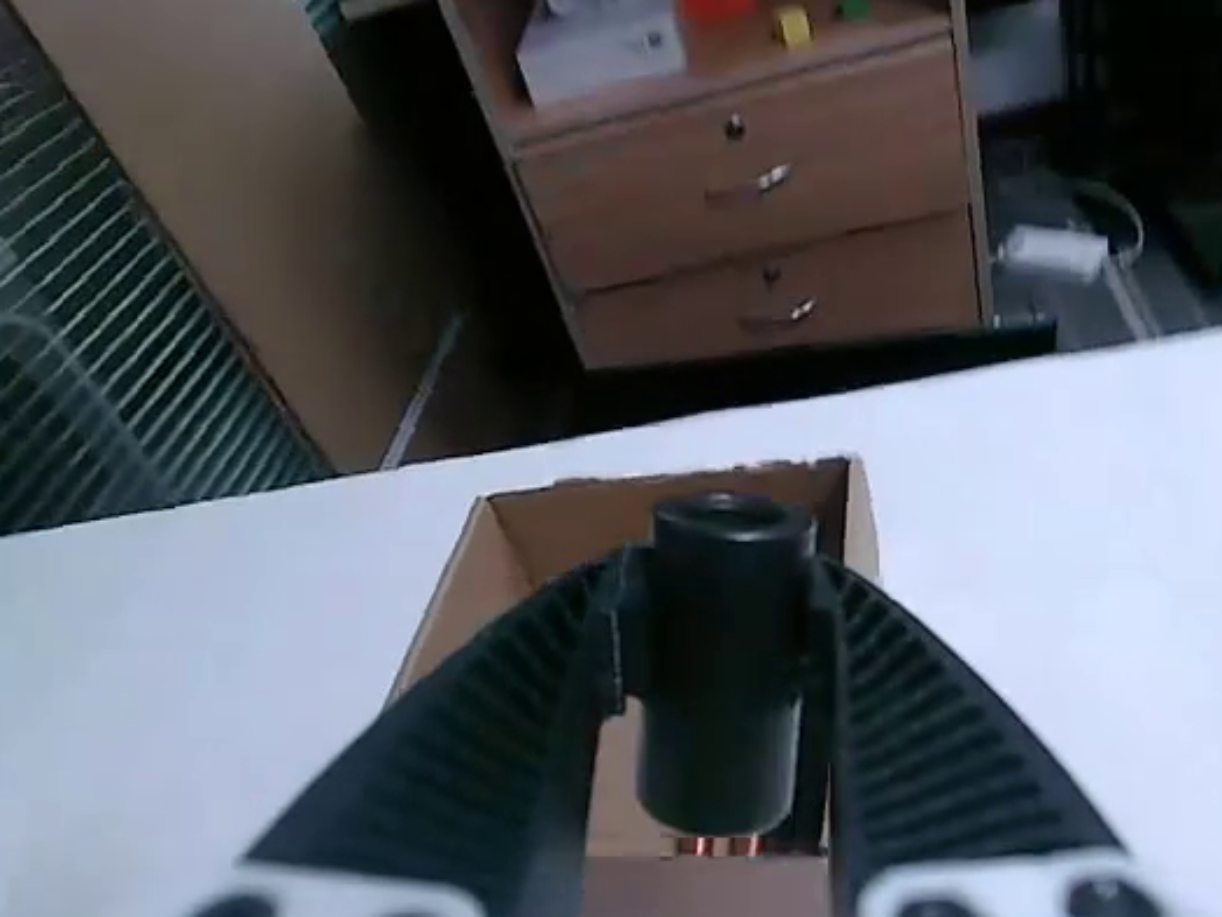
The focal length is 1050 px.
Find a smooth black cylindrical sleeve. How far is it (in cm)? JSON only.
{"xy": [724, 673], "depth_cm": 12.6}
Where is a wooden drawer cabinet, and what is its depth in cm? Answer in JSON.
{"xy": [735, 171], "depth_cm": 99.2}
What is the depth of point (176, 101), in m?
0.863
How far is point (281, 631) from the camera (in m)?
0.451
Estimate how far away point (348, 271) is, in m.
1.060
